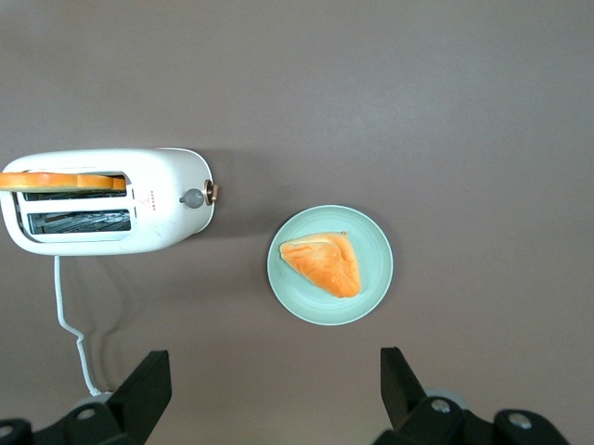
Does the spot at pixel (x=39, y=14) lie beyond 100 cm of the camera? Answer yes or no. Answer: No
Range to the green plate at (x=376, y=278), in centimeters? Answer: Approximately 58.2 cm
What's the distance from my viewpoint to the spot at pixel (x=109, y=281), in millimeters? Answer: Approximately 614 mm
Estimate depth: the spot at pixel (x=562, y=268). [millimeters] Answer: Approximately 575 mm
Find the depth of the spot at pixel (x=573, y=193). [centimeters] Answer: Approximately 55.5 cm
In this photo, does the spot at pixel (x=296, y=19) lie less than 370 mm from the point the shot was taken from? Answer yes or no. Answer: No
